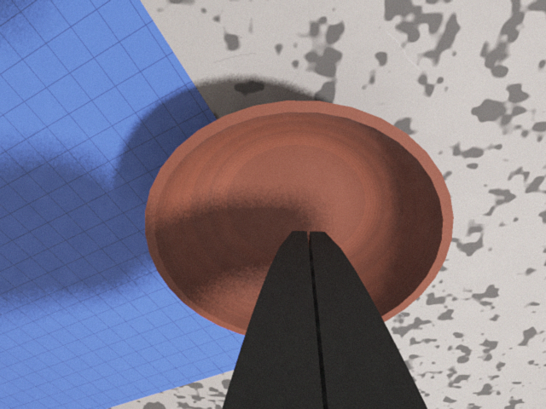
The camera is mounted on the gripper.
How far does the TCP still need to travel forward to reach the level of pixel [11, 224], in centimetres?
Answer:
2 centimetres.
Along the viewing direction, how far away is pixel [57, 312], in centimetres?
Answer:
19 centimetres.
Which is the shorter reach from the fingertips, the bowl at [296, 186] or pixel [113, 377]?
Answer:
The bowl at [296, 186].
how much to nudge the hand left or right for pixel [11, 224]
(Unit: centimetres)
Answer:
11 centimetres to the left.
